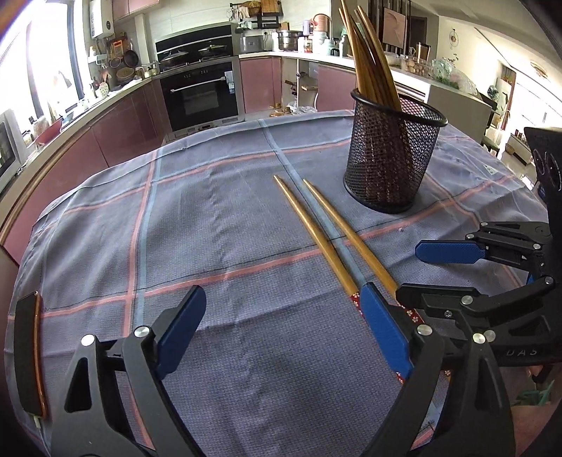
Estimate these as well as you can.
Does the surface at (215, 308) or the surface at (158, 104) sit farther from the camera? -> It's the surface at (158, 104).
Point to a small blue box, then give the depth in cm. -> No small blue box in view, so I can't say.
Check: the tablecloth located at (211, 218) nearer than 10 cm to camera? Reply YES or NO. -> NO
